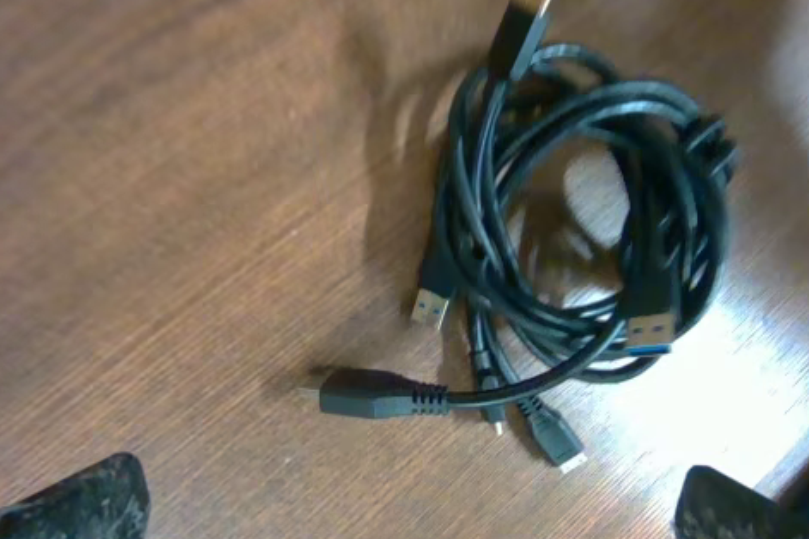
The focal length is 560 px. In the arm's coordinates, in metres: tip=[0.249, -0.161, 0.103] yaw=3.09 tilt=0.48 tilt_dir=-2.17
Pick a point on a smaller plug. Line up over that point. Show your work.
Smaller plug: pixel (359, 393)
Spot straight below the gripper: (341, 375)
Offset right in the picture ≈ 0.005 m
Offset up in the picture ≈ -0.005 m
Picture right, in the arm's axes = (cos(yaw), sin(yaw)) = (cos(3.09), sin(3.09)) = (-0.999, 0.052)
Picture up, in the arm's axes = (-sin(yaw), cos(yaw)) = (-0.052, -0.999)
Move = offset right × picture right + offset up × picture up = 0.005 × (-0.999, 0.052) + (-0.005) × (-0.052, -0.999) = (-0.005, 0.005) m
Goal = tip + move = (0.249, -0.161) + (-0.005, 0.005) = (0.244, -0.156) m
Length of the move = √((-0.005)² + 0.005²) = 0.007 m
Lined up before moving (within 0.02 m)? 0.007 < 0.02, so yes
